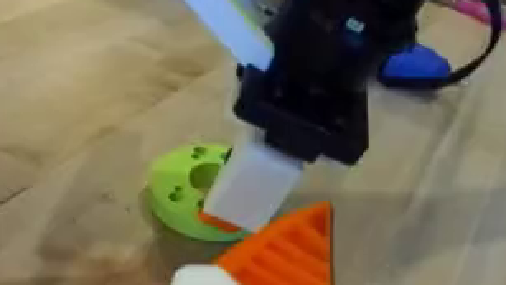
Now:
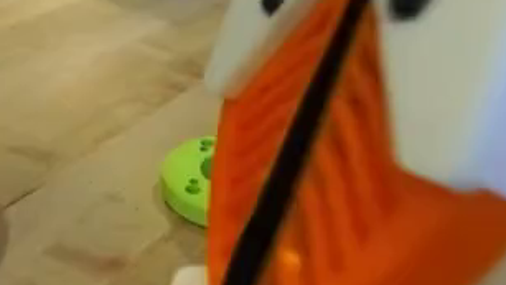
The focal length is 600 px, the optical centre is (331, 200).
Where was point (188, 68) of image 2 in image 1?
[180, 67]
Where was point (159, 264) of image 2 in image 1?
[148, 267]
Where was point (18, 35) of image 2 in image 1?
[8, 33]
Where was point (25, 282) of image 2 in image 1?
[15, 283]
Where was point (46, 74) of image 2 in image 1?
[37, 73]
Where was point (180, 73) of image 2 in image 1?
[172, 72]
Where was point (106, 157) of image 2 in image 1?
[97, 156]
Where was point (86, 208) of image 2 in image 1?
[77, 208]
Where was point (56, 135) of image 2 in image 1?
[47, 135]
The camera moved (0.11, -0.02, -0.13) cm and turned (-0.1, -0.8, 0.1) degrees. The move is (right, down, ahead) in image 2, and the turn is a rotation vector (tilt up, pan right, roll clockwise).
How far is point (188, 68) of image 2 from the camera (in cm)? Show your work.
Same point in image 1: (180, 67)
Lens distortion: small
Corrected for the turn = (180, 67) rotated by (0.1, 0.8, -0.1) degrees = (189, 67)
Parallax in x = 189 - 188 = 1 px, too small to triangulate
Estimated depth ≈ 57.1 cm
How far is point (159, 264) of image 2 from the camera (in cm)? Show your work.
Same point in image 1: (148, 267)
Lens distortion: small
Corrected for the turn = (148, 267) rotated by (0.1, 0.8, -0.1) degrees = (157, 266)
Parallax in x = 157 - 159 = -2 px, too small to triangulate
Estimated depth ≈ 37.2 cm
